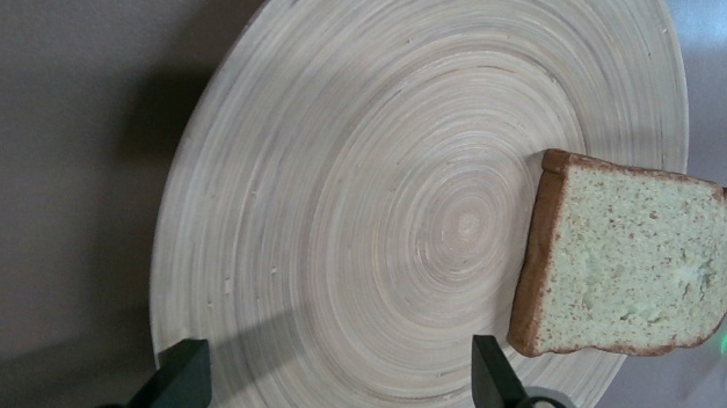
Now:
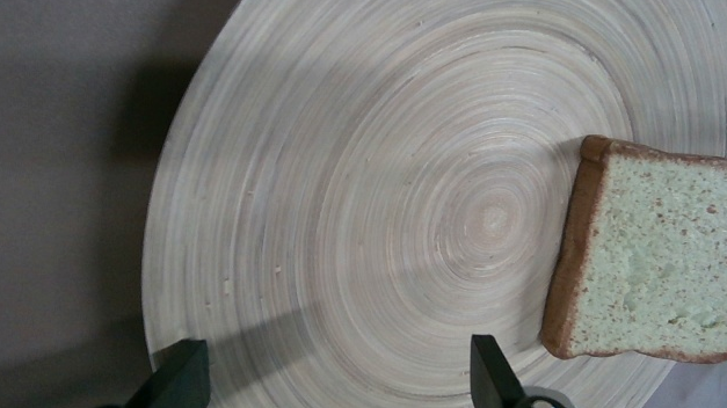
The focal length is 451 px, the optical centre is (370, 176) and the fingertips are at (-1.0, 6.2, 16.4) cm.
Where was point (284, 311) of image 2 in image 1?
[278, 312]
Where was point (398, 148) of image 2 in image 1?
[385, 156]
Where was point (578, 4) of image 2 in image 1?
[541, 30]
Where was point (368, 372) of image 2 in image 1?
[352, 374]
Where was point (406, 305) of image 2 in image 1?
[388, 308]
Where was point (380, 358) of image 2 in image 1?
[365, 358]
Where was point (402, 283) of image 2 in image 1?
[385, 286]
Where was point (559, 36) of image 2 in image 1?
[525, 58]
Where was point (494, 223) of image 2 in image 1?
[468, 229]
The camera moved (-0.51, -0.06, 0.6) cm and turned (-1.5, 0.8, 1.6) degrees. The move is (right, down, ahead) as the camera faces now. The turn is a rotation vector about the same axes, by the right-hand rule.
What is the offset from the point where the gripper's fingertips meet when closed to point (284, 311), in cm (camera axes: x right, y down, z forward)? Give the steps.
Match in image 1: (278, 312)
Lens distortion: small
Corrected for the turn = (278, 312) rotated by (1.5, -0.8, -1.6) degrees = (276, 302)
Parallax in y = 302 - 311 = -9 px, too small to triangulate
Depth by eye ≈ 16.5 cm
Right of the camera = (x - centre x) * depth / focal length = (284 - 370) * 16.5 / 451 = -3.1 cm
Down from the camera = (y - centre y) * depth / focal length = (311 - 176) * 16.5 / 451 = 4.9 cm
Offset = (right, down, depth) - fingertips = (-3.1, 4.9, 16.5) - (-1.0, 6.2, 16.4) = (-2.1, -1.3, 0.1) cm
Would closing now pinch that exact spot? maybe
